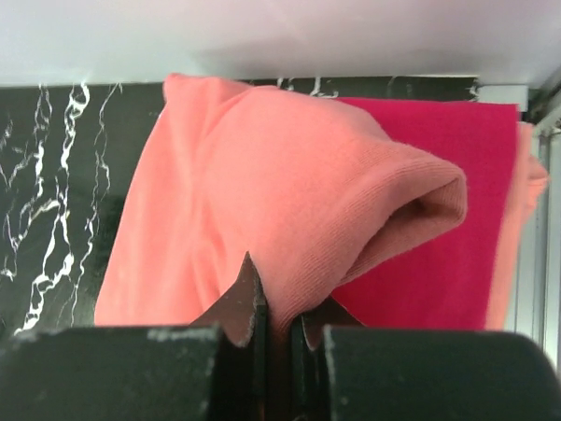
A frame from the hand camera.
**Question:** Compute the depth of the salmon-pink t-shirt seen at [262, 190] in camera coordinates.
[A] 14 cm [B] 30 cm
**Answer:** A

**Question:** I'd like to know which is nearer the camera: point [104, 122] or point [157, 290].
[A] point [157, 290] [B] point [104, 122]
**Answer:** A

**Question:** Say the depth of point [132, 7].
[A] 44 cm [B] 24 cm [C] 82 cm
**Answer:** B

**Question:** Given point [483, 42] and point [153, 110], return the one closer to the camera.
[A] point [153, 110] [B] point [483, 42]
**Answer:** B

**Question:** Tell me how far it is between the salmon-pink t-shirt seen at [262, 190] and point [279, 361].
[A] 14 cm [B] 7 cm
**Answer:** B

